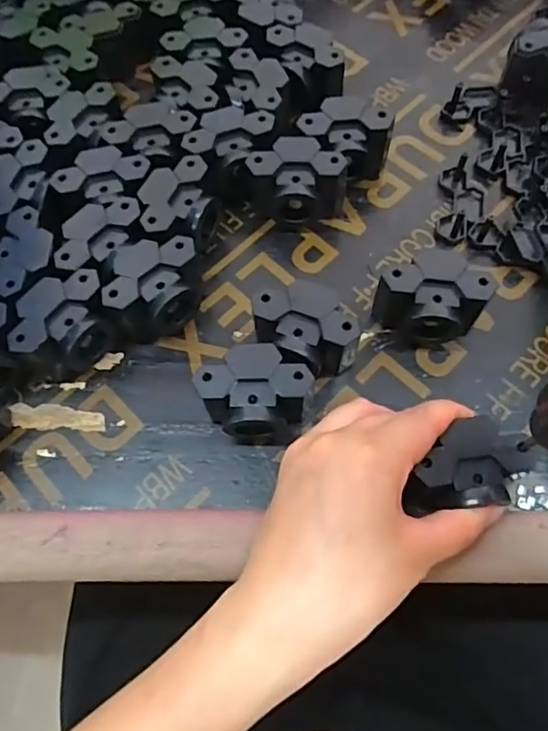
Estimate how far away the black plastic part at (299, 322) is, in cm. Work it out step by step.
Endpoints: (255, 328), (360, 328)
True size ~ 5.7 cm
Size in pixels = 360 - 255 = 105 px
Focal length ~ 560 px
Depth = focal length * true size / size in pixels = 560 * 5.7 / 105 = 30.4 cm
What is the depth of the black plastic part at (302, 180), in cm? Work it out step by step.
Endpoints: (244, 164), (347, 164)
True size ~ 6.3 cm
Size in pixels = 347 - 244 = 103 px
Depth = focal length * true size / size in pixels = 560 * 6.3 / 103 = 34.3 cm
